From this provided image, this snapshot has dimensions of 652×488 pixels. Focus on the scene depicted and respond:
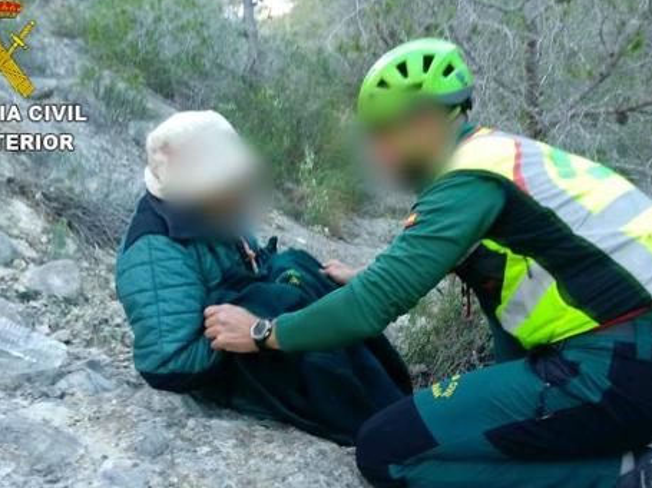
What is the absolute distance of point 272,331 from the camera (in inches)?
91.4

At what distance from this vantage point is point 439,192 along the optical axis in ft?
6.85

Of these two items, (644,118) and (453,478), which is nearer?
(453,478)

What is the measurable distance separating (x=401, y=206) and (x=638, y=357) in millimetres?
3845

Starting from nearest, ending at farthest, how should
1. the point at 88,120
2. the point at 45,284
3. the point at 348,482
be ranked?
the point at 348,482 < the point at 45,284 < the point at 88,120

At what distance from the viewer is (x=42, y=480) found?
2.25 metres

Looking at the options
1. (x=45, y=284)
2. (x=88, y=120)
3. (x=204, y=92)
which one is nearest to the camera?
(x=45, y=284)

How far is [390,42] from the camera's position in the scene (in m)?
4.18

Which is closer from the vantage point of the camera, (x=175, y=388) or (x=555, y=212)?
(x=555, y=212)

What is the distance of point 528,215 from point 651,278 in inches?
12.9

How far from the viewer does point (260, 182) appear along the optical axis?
292cm

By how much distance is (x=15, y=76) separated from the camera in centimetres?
565

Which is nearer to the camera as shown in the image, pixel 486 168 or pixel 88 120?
pixel 486 168

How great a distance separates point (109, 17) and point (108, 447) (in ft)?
17.0

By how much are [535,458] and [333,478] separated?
56 cm

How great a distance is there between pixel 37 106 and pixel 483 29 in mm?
2903

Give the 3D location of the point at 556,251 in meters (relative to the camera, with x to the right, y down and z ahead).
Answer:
(0.57, 0.02, 2.13)

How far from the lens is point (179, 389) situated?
260 centimetres

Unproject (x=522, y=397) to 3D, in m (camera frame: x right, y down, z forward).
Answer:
(0.50, 0.39, 2.22)

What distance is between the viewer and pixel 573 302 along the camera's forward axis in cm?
216

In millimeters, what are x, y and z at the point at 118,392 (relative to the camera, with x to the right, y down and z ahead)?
(-649, 466, 2763)

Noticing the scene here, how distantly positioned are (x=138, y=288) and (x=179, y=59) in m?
4.84

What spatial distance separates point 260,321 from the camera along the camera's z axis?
93.8 inches
